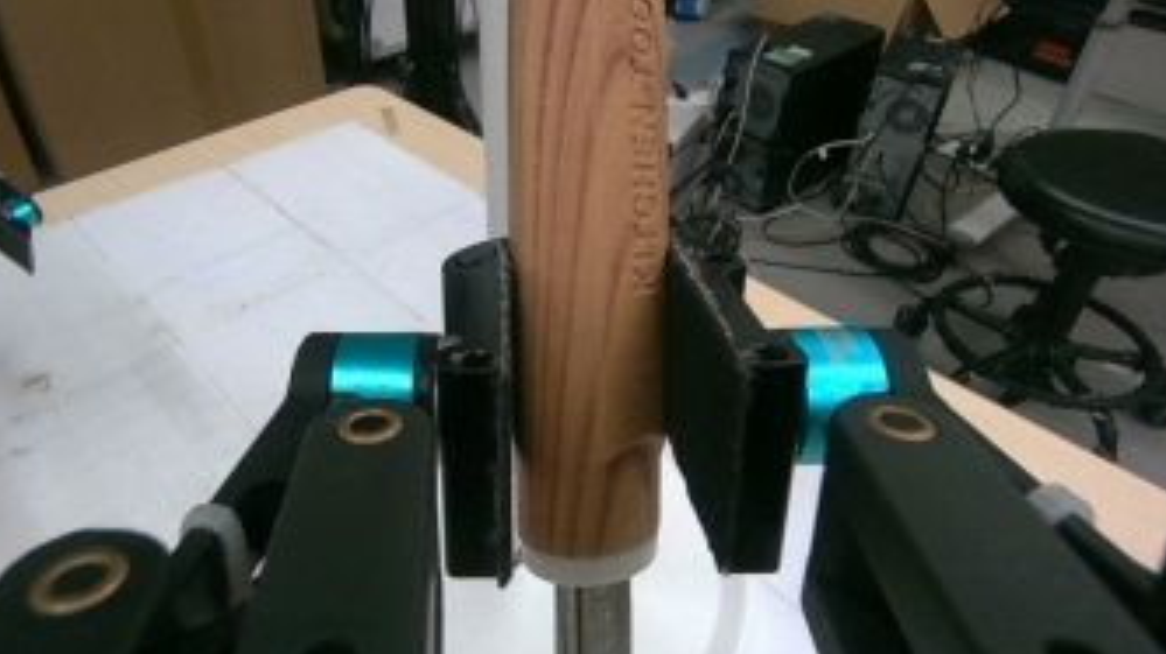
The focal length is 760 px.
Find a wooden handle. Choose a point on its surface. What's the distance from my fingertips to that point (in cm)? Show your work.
Where the fingertips would meet: at (566, 320), depth: about 11.2 cm
Wooden handle: at (586, 96), depth: about 9.1 cm
Ahead = object depth - fingertip depth = 9.1 - 11.2 = -2.1 cm
Right of the fingertips: about 0.1 cm
Down from the fingertips: about -2.8 cm
Total distance = sqrt(ahead^2 + right^2 + down^2) = sqrt((-2.1)^2 + 0.1^2 + (-2.8)^2) = 3.5 cm
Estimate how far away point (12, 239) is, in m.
0.35
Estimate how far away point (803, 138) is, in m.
1.68
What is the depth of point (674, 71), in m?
2.37
